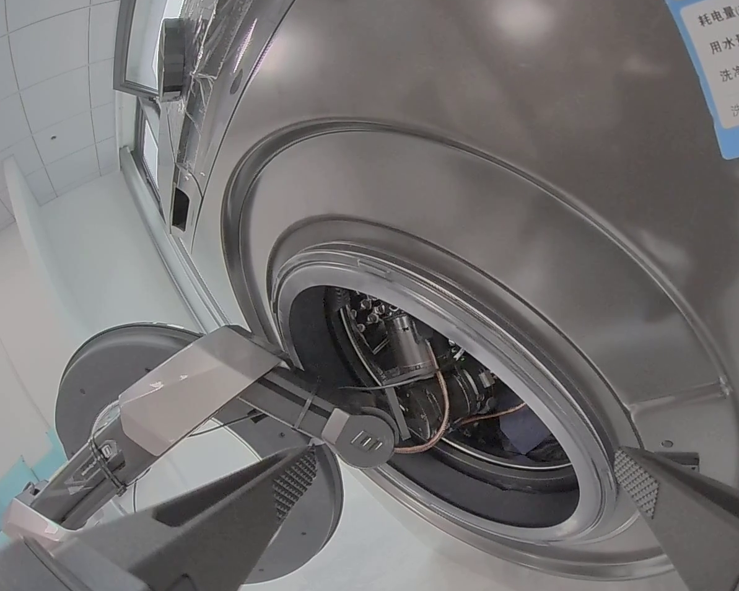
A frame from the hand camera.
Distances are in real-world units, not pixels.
Pixel [231, 394] and pixel [568, 360] are 25.5 centimeters apart.
The real-world distance between pixel [555, 162] and pixel [378, 528] is approximately 90.9 centimeters.
For pixel [555, 162] versus pixel [354, 356], closer to the camera is pixel [555, 162].
A string stretched from pixel [415, 134] to pixel [354, 356] would measure 32.0 centimeters.
